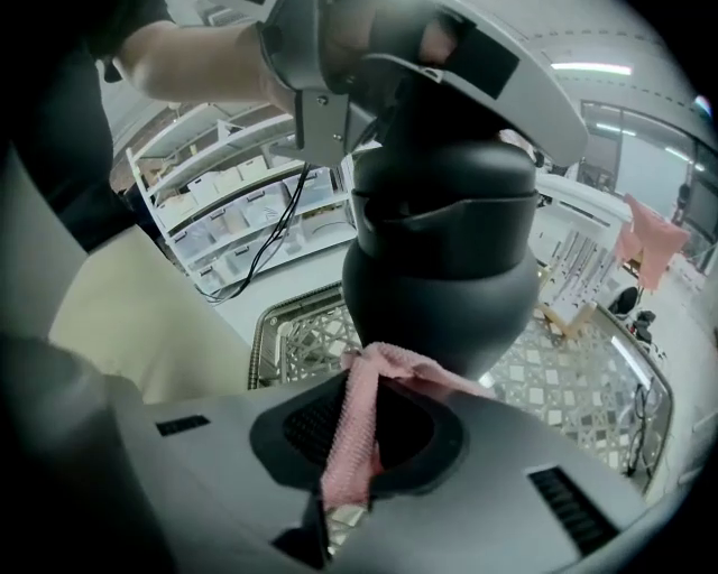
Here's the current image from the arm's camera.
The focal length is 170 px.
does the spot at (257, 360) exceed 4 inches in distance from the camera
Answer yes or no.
Yes.

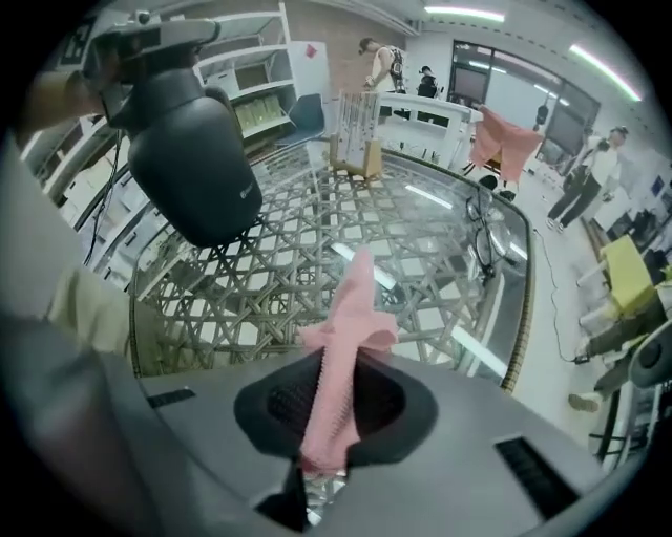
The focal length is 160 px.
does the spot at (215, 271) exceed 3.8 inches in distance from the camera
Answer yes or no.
Yes.

